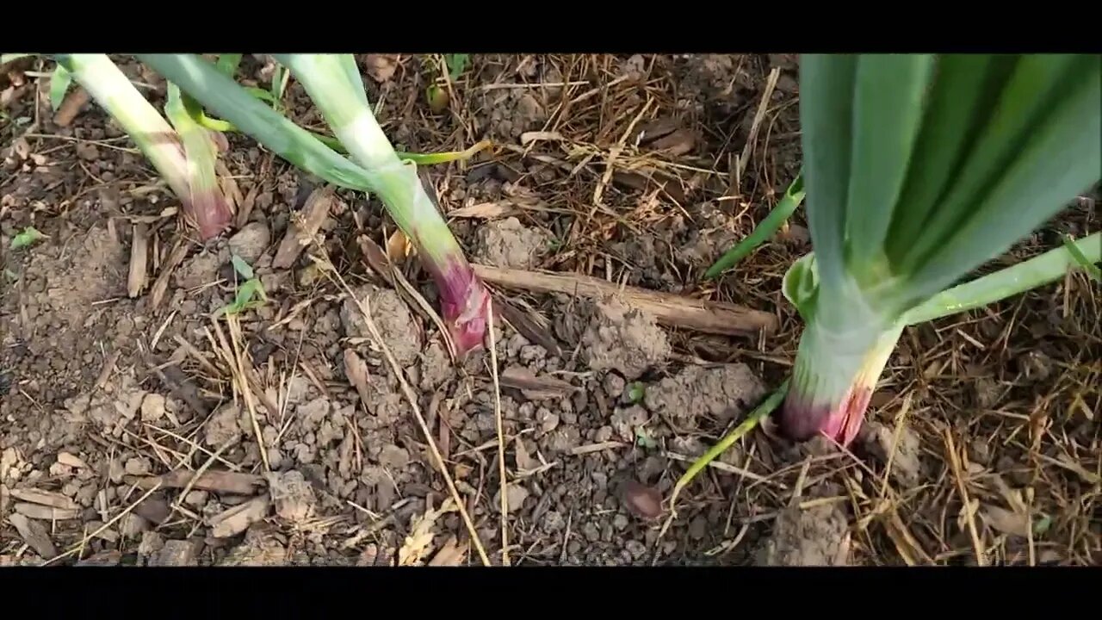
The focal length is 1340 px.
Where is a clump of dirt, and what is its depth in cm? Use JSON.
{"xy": [707, 393], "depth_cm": 60.4}
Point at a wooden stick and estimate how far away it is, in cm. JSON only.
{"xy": [642, 301], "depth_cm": 62.4}
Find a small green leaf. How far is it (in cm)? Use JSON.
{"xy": [760, 230], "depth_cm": 57.2}
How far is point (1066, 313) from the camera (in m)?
0.597
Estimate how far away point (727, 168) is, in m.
0.649
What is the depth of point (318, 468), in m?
0.612
